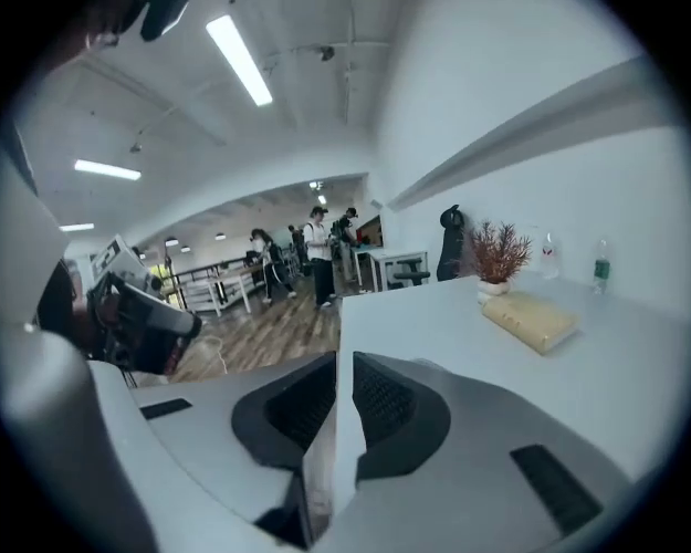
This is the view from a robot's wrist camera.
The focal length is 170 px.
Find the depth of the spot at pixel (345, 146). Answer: It's about 2.42 metres away.
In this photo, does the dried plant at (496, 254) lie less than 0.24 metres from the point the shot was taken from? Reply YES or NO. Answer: NO.
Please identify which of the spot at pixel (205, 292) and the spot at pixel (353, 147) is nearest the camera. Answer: The spot at pixel (353, 147) is in front.
